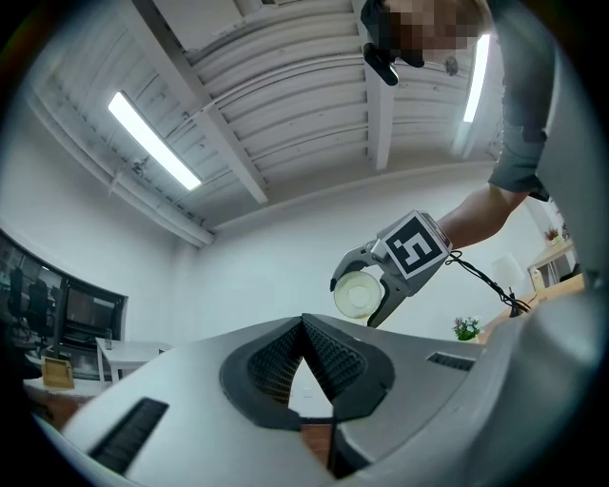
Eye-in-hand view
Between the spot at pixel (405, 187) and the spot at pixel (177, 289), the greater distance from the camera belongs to the spot at pixel (177, 289).
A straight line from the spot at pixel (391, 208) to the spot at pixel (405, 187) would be 1.3 feet long.
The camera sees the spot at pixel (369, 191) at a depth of 5.4 feet.
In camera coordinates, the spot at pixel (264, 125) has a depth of 3.9 feet.
